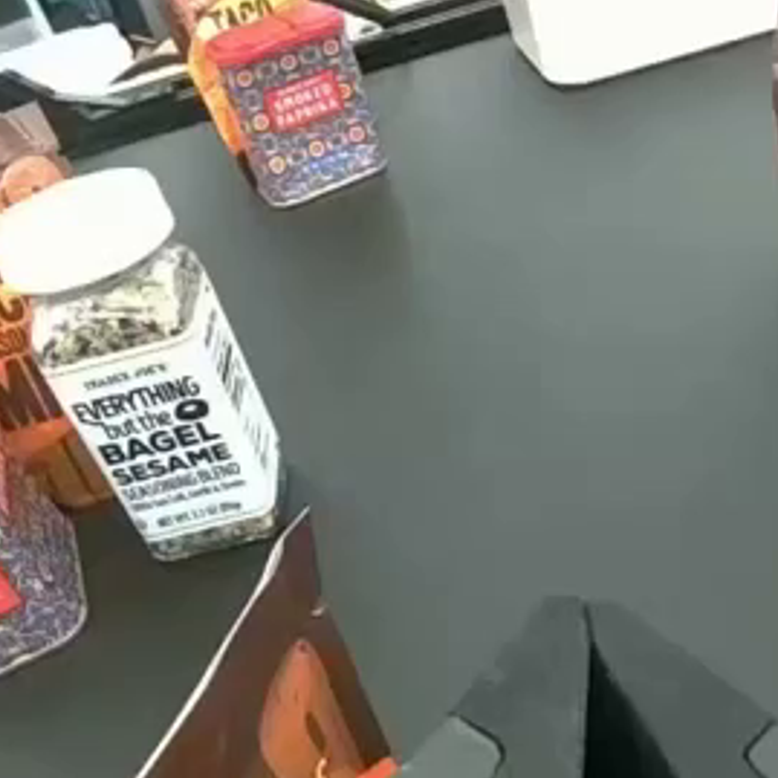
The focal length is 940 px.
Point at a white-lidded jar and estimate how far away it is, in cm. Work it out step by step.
Position in the image: (137, 351)
Edges: (63, 184), (223, 544)
Apparent size = √((223 - 63)² + (544 - 184)²) = 394 px
Physical size ≈ 10.9 cm
Distance = focal length × physical size / apparent size = 940 × 10.9 / 394 = 26.0 cm
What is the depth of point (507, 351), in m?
0.34
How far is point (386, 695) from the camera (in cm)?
23.4
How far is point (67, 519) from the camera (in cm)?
31.6
